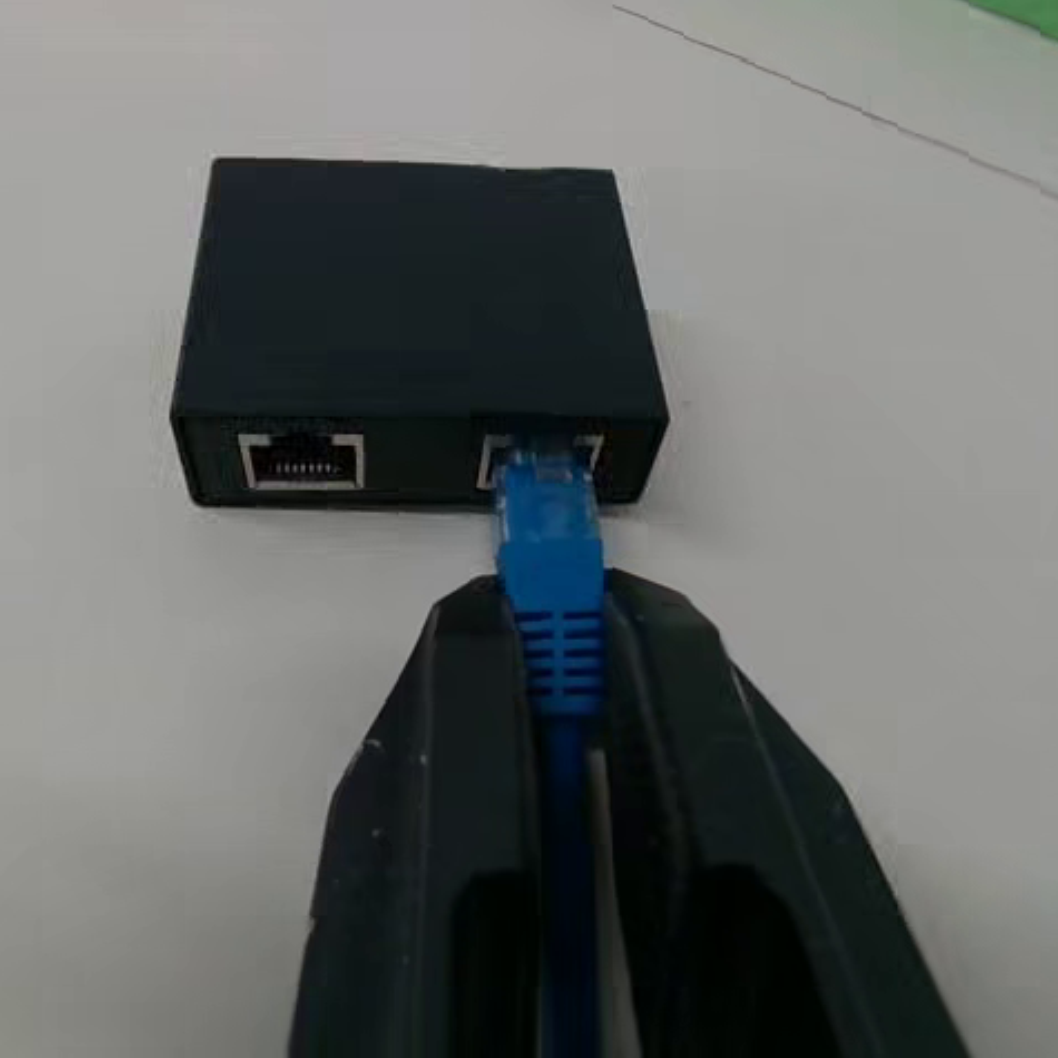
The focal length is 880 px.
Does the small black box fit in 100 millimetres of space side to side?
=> yes
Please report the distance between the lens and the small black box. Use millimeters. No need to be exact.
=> 110 millimetres
